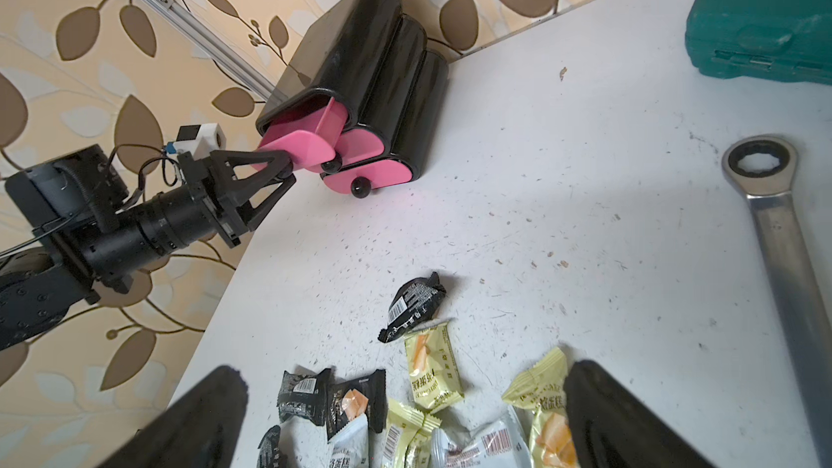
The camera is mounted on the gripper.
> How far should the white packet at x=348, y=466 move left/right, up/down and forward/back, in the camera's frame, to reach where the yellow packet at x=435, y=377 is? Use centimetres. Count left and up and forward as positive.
[-7.7, 7.8, -0.7]
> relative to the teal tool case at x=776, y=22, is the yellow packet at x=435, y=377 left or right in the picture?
left
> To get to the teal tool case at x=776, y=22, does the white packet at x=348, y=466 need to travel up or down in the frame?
up
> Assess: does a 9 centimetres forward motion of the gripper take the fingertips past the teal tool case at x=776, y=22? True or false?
false
